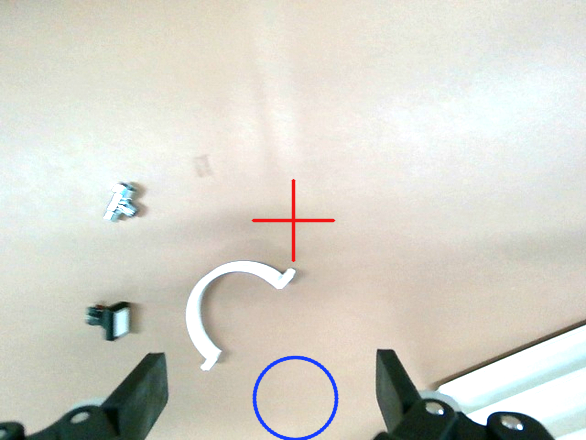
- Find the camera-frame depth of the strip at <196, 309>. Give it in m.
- About 0.519 m.
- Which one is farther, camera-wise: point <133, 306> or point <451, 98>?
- Point <133, 306>.
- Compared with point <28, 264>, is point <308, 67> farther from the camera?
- No.
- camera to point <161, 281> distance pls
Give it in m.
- About 0.530 m.
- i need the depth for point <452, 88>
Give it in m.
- About 0.448 m.
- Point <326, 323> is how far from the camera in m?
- About 0.514 m.
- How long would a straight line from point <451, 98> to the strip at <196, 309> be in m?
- About 0.453 m.
